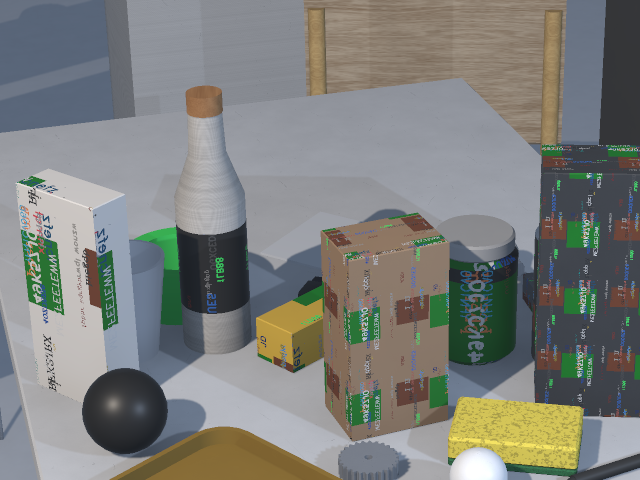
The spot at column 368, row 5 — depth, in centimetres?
Looks like 276 centimeters.
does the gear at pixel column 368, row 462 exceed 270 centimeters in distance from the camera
nope
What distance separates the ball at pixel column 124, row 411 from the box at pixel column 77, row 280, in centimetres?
12 centimeters or so.
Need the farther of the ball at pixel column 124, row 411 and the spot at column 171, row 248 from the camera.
It's the spot at column 171, row 248.
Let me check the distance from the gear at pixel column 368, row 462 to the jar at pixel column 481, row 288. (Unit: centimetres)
About 20 centimeters, straight-line.
